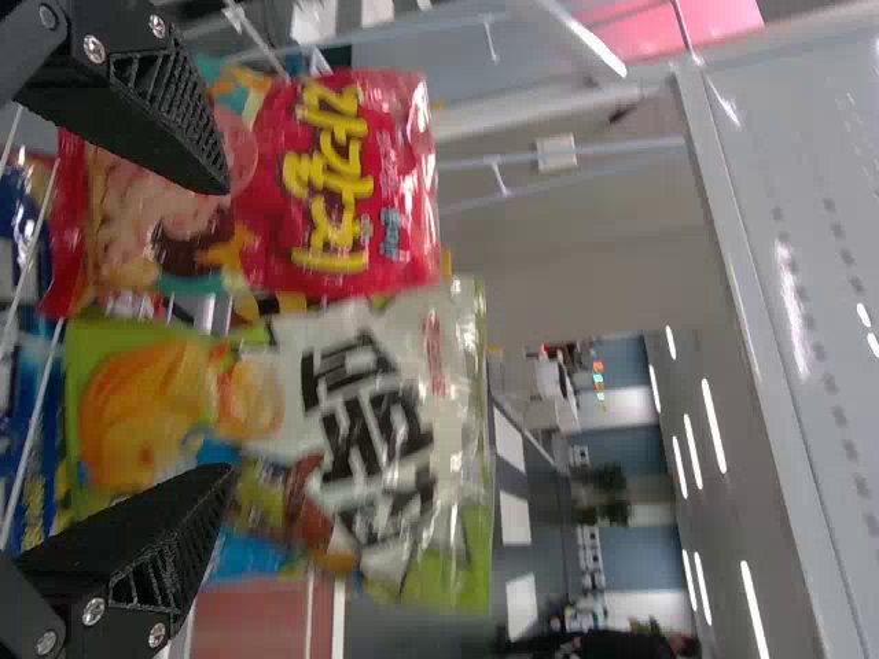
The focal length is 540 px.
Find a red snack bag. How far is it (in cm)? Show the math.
Position in the image: (327, 216)
Opposite edges: (57, 197), (434, 174)
Size in pixels = sqrt((434 - 57)^2 + (197 - 174)^2) = 378 px
Real size ≈ 21.7 cm
Depth = focal length * real size / size in pixels = 540 * 21.7 / 378 = 31.0 cm
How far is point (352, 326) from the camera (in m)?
0.280
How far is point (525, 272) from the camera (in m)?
1.684
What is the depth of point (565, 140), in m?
1.670
